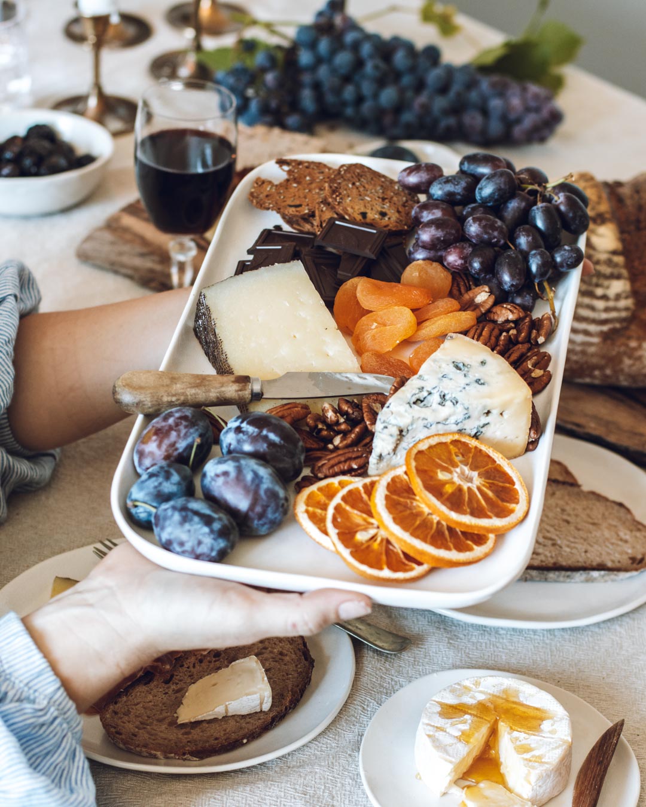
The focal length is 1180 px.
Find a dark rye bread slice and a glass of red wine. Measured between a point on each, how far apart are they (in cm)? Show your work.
Dark rye bread slice: pixel (215, 736), depth ≈ 66.3 cm
Glass of red wine: pixel (185, 161), depth ≈ 92.8 cm
Gap across the image ≈ 38.0 cm
Depth gap = 92.8 - 66.3 = 26.5 cm
Distance = √(gap across the image² + depth gap²) = √(38.0² + 26.5²) = 46.3 cm
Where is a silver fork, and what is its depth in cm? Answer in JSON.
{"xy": [346, 625], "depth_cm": 72.5}
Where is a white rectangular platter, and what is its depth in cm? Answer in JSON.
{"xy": [288, 538], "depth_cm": 62.2}
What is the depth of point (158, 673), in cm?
69.2
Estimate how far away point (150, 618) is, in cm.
62.3
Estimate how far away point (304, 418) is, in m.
0.681
